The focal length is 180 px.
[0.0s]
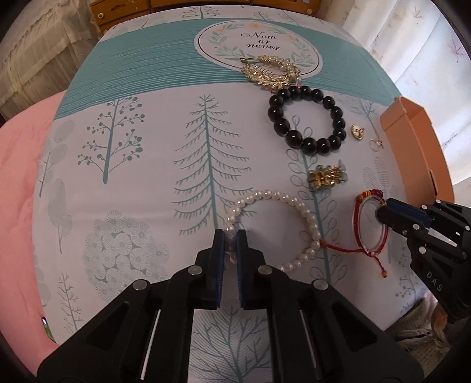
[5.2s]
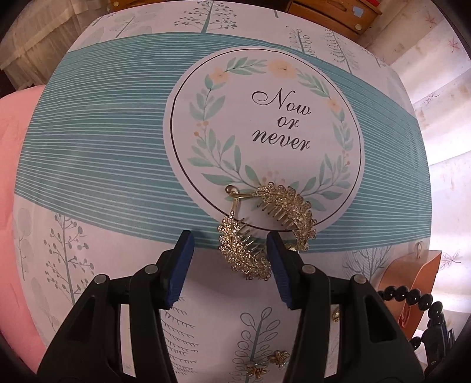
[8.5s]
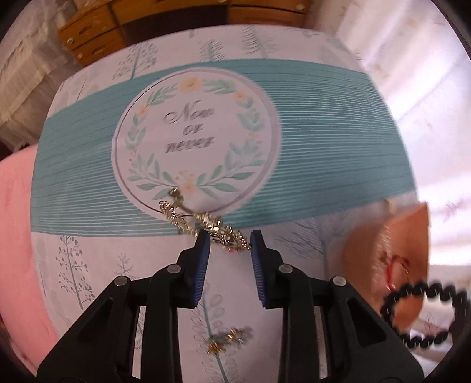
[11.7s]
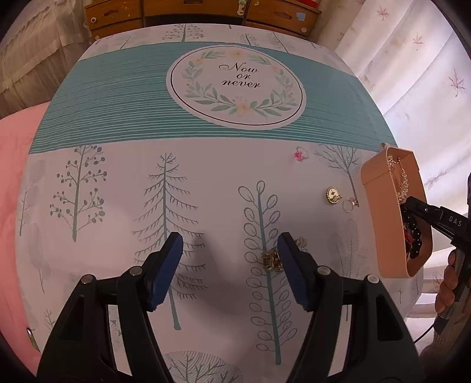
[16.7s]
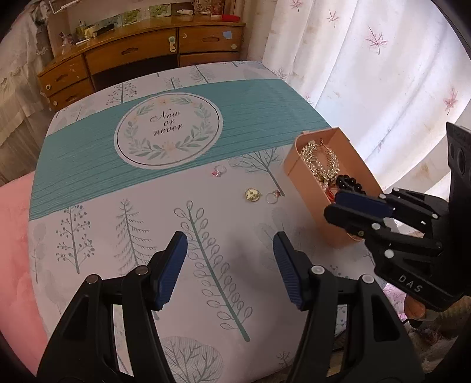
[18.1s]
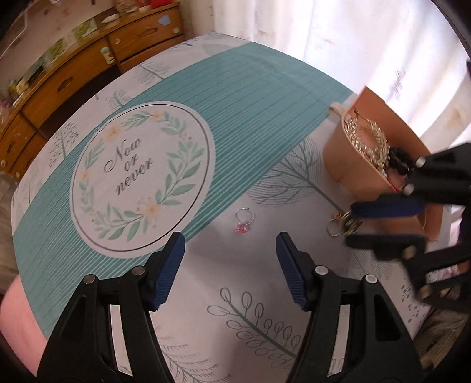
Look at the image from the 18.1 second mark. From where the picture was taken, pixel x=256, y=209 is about 0.158 m away.
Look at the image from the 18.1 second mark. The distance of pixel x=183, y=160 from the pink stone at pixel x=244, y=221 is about 0.088 m.
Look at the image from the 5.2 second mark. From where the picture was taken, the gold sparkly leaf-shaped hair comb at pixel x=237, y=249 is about 0.123 m away.
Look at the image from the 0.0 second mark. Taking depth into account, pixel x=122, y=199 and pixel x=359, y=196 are 0.212 m apart.
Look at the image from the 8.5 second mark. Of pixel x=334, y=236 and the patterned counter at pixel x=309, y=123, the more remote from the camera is the patterned counter at pixel x=309, y=123.
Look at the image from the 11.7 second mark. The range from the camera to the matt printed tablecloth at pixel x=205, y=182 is 0.165 m.
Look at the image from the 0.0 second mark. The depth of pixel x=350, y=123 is 0.176 m.
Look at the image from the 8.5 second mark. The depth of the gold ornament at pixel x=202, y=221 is 0.152 m.
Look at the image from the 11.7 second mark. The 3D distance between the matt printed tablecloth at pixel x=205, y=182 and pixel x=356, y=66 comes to 0.733 m.
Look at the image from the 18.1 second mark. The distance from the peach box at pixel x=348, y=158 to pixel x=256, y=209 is 0.095 m.
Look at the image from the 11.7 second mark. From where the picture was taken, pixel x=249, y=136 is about 0.190 m away.
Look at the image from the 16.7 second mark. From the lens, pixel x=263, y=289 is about 0.189 m away.
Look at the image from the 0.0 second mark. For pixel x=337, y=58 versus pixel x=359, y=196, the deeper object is pixel x=337, y=58.
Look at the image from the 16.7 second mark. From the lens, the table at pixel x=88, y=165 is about 0.243 m away.
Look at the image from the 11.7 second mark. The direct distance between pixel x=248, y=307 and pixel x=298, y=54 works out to 0.442 m.
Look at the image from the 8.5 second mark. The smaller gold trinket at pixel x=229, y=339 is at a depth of 0.136 m.
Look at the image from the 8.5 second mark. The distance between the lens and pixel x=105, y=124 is 0.194 m.
